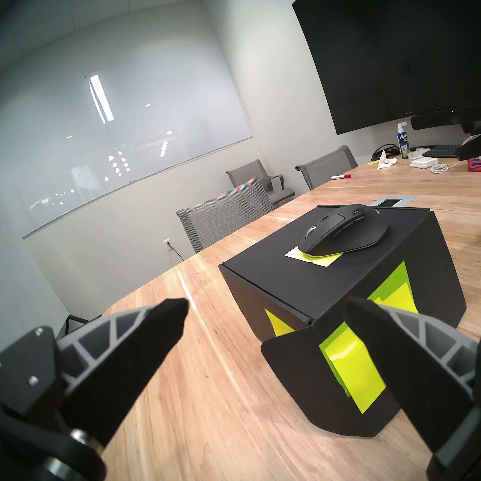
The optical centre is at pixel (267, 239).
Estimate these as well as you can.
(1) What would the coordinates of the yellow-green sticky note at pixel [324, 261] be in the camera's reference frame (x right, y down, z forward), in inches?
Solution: [2.5, 1.0, 10.2]
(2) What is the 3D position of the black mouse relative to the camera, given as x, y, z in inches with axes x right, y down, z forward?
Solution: [4.0, -0.6, 10.7]
